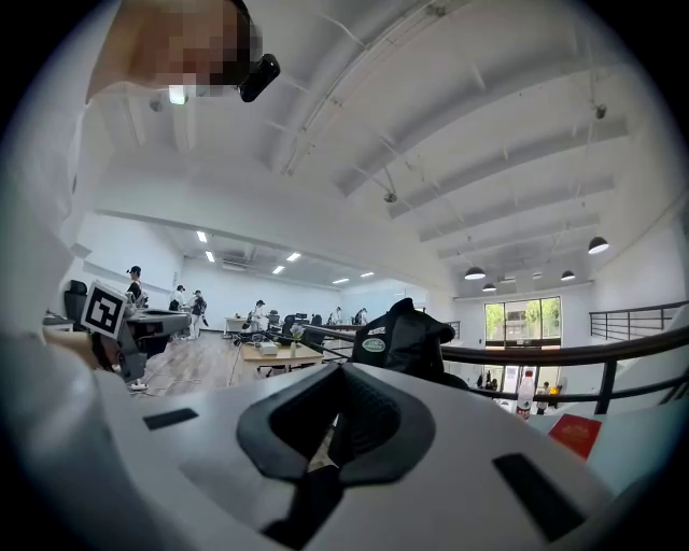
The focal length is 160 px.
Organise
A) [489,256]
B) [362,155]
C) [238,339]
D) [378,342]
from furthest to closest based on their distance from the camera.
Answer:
1. [489,256]
2. [362,155]
3. [238,339]
4. [378,342]

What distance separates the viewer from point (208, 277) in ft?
16.821

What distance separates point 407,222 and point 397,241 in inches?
24.77

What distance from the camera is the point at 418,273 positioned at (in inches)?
178.38

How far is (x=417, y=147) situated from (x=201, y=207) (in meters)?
3.123

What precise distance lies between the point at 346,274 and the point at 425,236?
2.986 m

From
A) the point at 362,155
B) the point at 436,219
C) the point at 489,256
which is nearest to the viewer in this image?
the point at 362,155

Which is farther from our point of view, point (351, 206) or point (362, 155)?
point (351, 206)

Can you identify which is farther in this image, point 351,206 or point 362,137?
point 351,206

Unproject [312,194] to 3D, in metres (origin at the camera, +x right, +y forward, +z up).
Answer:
(-0.555, 2.689, 1.555)

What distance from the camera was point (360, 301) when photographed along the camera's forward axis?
6.044 m

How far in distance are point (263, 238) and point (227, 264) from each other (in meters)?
4.571

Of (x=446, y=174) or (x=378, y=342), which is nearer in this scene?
(x=378, y=342)

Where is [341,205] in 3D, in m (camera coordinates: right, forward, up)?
(-0.037, 3.080, 1.520)

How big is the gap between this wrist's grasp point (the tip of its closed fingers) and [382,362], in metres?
0.490

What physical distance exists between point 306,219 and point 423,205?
8.221 feet

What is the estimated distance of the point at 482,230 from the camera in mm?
3659

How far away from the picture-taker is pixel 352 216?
3.237m

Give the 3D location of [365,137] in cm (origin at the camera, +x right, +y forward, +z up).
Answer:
(31.9, 191.3, 210.3)

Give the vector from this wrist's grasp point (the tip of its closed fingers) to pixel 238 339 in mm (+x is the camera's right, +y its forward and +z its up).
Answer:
(-1380, 1755, -723)

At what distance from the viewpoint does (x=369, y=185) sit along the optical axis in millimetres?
2955

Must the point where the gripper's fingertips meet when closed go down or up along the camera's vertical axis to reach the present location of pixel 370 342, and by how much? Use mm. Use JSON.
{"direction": "down", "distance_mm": 175}

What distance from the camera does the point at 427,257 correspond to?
5.007m

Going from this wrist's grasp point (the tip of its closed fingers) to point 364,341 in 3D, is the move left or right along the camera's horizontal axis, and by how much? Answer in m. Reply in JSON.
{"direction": "right", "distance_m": 0.084}

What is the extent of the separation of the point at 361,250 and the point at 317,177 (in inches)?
65.47

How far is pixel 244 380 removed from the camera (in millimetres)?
2218

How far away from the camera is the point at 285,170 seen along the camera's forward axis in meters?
2.209
